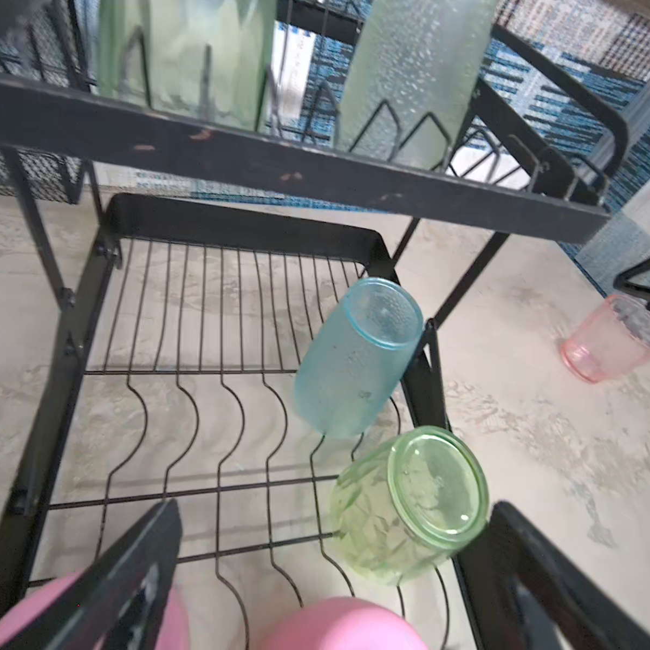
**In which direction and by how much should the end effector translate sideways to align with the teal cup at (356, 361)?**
1.8 centimeters to the right

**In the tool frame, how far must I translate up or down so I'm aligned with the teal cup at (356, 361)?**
4.8 centimeters down

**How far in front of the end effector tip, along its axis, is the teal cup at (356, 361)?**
14.4 centimeters

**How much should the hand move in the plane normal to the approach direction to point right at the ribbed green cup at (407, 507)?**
4.4 centimeters to the right and 9.3 centimeters down

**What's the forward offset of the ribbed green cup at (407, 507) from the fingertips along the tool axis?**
7.4 centimeters

